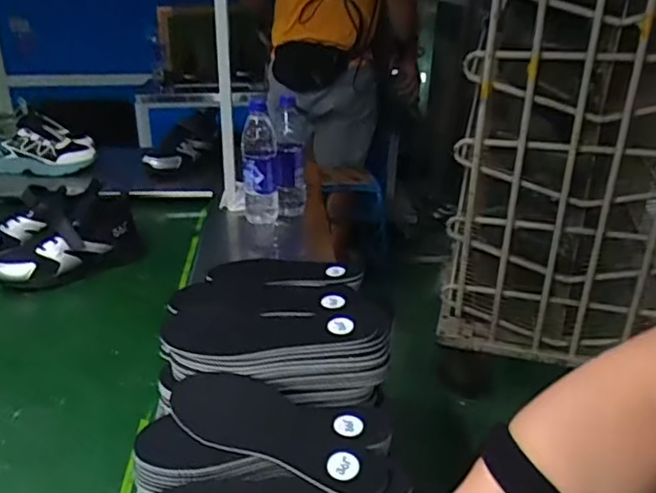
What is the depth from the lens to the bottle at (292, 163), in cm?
109.7
